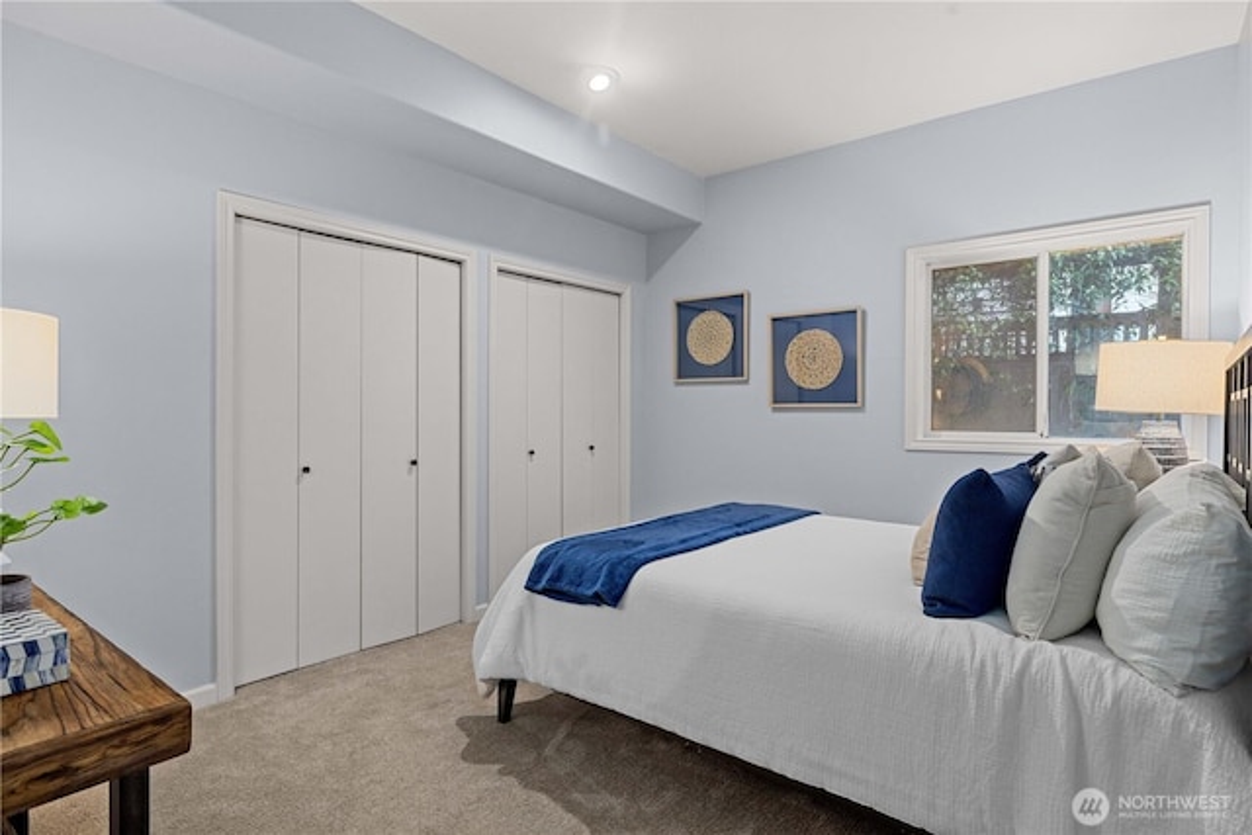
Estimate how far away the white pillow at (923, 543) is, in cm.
206.8
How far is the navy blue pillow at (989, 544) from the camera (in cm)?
173.5
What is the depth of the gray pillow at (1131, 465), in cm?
214.8
